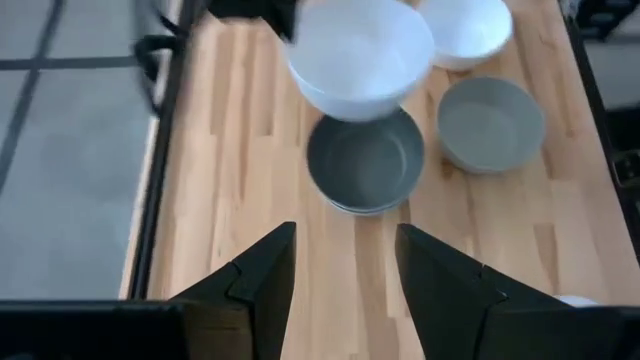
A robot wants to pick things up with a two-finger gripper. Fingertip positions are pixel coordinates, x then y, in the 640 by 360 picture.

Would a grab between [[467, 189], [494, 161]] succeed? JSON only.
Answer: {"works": true}

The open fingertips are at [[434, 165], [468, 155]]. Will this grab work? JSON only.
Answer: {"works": true}

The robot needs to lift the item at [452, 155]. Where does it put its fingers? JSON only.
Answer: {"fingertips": [[448, 175], [463, 155]]}

